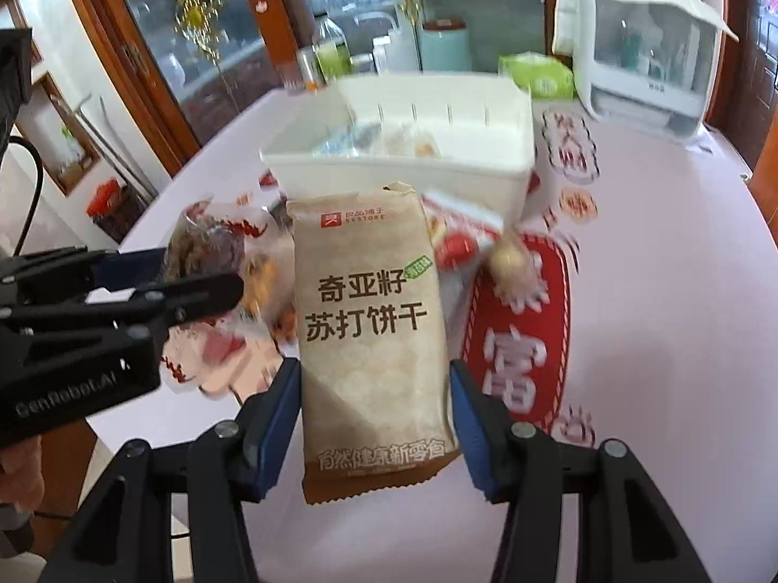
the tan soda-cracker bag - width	5.3 cm
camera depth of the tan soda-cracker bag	11.8 cm
